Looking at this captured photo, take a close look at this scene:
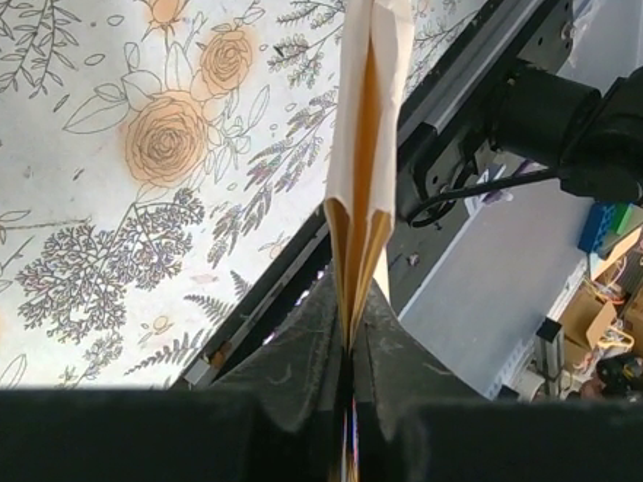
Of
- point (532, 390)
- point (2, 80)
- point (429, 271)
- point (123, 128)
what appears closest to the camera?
point (2, 80)

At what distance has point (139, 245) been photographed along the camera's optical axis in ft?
0.89

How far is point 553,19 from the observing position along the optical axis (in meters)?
0.45

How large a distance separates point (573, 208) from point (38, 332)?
0.63 metres

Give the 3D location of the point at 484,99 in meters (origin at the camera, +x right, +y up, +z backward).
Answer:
(0.112, 0.097, -0.421)

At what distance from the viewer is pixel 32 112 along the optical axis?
0.21 metres

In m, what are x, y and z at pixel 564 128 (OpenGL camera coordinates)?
(0.162, 0.075, -0.405)

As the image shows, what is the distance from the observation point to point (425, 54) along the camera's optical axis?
367 millimetres

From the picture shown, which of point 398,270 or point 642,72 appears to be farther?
point 398,270

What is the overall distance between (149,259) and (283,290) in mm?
105

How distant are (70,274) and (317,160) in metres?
0.14

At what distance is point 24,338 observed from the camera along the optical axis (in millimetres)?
249

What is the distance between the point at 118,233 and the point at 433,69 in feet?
0.73

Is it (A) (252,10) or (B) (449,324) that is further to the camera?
(B) (449,324)

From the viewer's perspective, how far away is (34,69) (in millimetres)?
205

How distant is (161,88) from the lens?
0.24 metres

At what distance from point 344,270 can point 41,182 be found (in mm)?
155

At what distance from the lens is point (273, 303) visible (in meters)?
0.36

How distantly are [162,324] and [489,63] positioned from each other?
277mm

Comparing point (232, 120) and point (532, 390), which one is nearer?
point (232, 120)

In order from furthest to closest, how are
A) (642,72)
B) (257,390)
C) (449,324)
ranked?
(449,324)
(642,72)
(257,390)

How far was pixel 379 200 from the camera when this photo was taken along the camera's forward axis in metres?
0.11

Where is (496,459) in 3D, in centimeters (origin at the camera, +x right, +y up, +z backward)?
(0.9, -1.1, -3.2)
